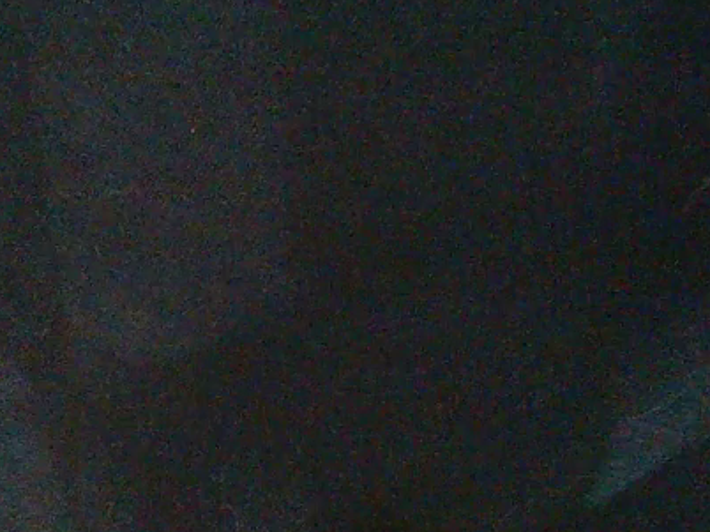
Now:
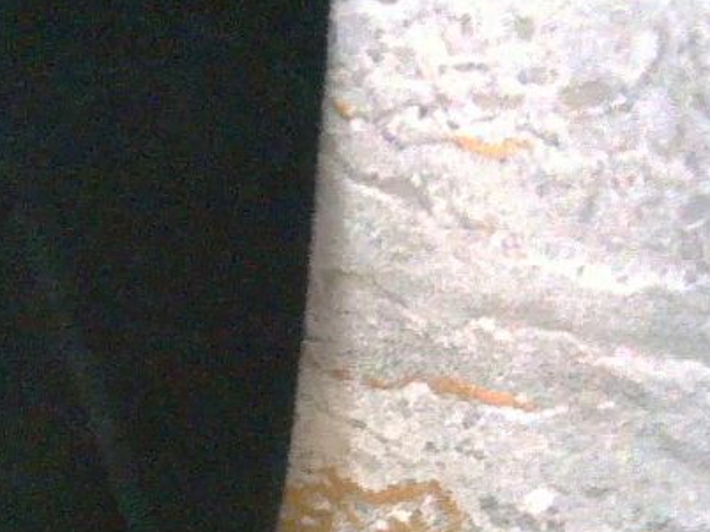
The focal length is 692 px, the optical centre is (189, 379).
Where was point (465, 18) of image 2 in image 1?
out of view
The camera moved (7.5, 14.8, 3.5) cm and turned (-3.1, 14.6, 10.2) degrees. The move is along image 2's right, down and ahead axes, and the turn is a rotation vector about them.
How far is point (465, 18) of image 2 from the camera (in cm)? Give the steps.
In image 1: out of view, so can't triangulate
Depth ≈ 7.1 cm
